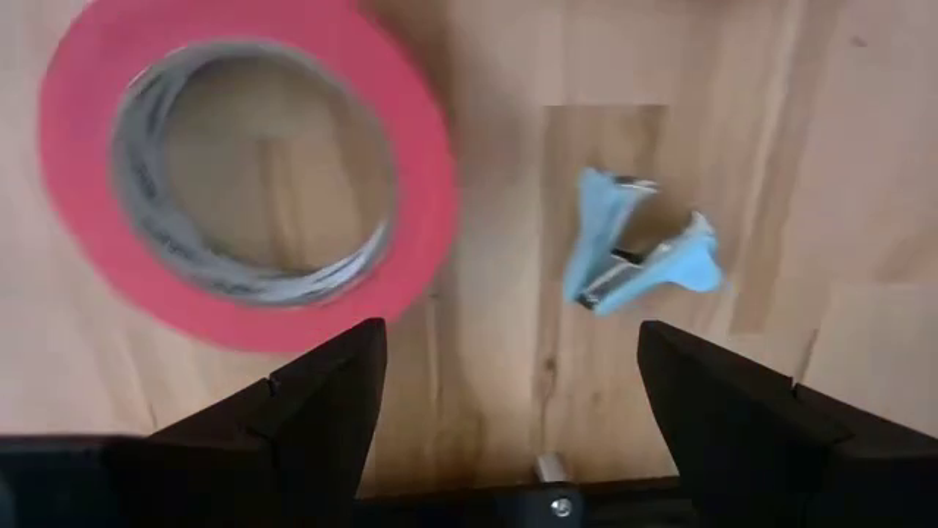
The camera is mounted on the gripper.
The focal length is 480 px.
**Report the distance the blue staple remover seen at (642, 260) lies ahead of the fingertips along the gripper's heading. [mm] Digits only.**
69

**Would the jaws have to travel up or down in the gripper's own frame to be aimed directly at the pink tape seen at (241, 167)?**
up

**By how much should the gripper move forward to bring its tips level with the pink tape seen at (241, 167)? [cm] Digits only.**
6.8

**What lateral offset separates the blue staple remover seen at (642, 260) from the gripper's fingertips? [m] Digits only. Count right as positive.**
0.052

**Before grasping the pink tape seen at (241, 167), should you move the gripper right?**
no

